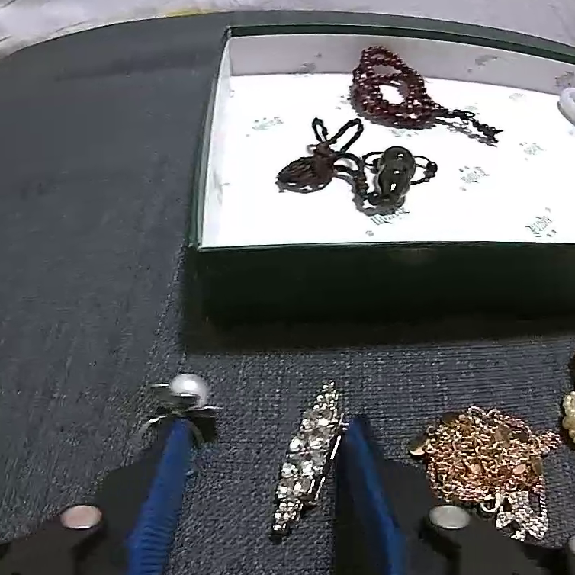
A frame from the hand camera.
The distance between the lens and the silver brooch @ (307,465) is 11.8 cm.
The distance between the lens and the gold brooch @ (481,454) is 11.8 cm.
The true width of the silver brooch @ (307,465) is 1.3 cm.
